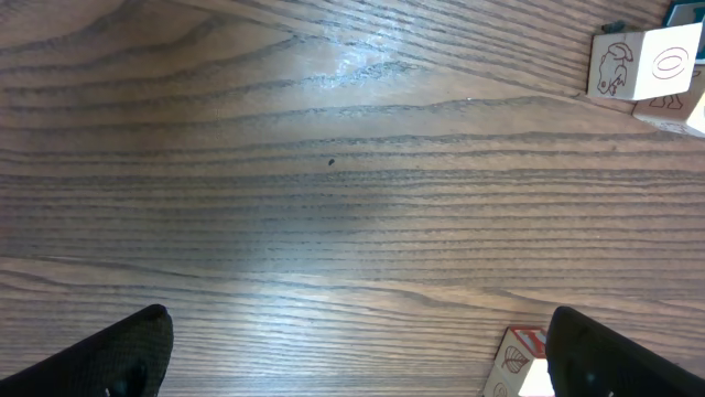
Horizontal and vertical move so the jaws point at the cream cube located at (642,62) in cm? right by 13; up by 6
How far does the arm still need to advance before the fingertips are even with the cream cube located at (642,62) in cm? 10
